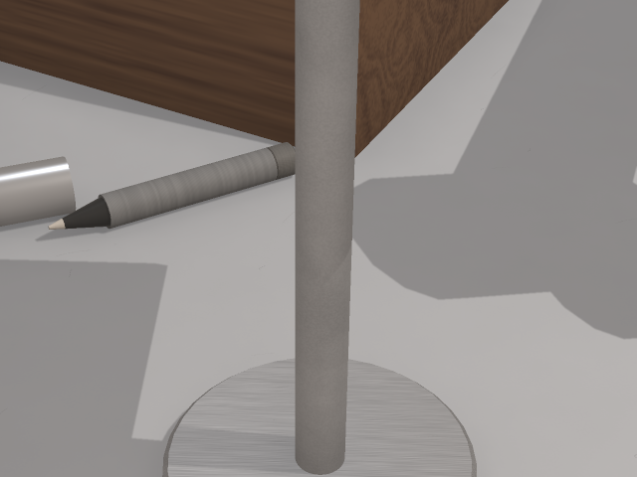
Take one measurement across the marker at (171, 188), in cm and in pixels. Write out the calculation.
Real size ≈ 1.6 cm
Endpoints: (167, 175), (177, 208)
Size in pixels = √((177 - 167)² + (208 - 175)²) = 34 px
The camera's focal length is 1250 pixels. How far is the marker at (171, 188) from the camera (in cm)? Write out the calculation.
Distance = focal length · real size / size in pixels = 1250 · 1.6 / 34 = 58.8 cm
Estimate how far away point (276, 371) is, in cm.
49.0
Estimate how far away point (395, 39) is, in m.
0.636
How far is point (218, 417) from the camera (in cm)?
46.8
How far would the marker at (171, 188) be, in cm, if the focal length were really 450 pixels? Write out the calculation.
Distance = focal length · real size / size in pixels = 450 · 1.6 / 34 = 21.2 cm
